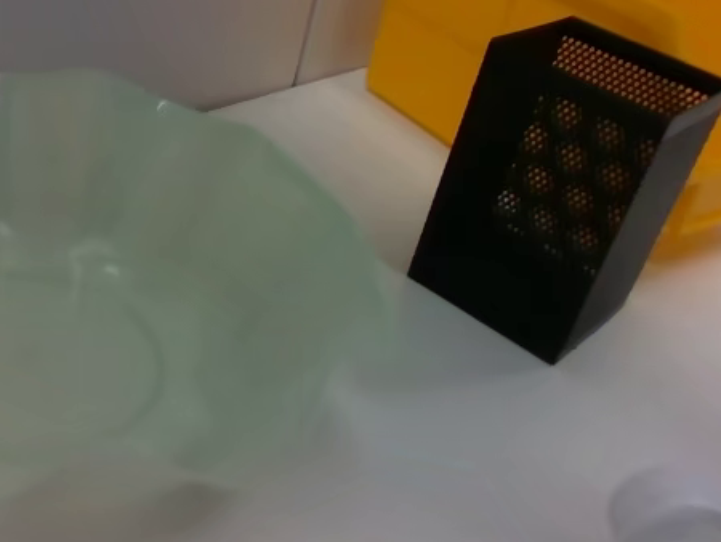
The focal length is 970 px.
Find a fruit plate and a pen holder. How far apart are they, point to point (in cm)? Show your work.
Fruit plate: pixel (302, 206), depth: about 35.2 cm
Pen holder: pixel (558, 206), depth: about 36.5 cm
Difference in the image plane: about 9.6 cm
Depth difference = 36.5 - 35.2 = 1.3 cm
Straight-line distance = sqrt(difference in the image plane^2 + depth difference^2) = sqrt(9.6^2 + 1.3^2) = 9.7 cm
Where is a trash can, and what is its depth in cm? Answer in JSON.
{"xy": [510, 15], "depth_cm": 47.5}
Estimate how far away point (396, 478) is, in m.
0.314
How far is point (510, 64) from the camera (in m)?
0.359
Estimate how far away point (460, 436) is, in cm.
33.7
